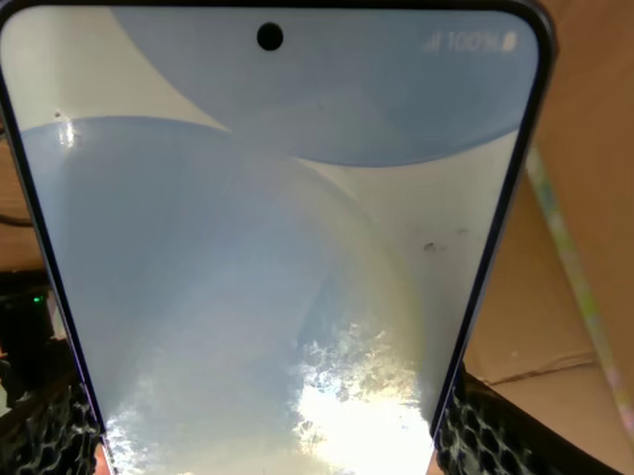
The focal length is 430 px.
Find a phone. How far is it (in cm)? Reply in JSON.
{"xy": [270, 145], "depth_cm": 6.3}
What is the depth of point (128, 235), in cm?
7.0
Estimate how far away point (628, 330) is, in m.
0.724
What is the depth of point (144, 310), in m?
0.077
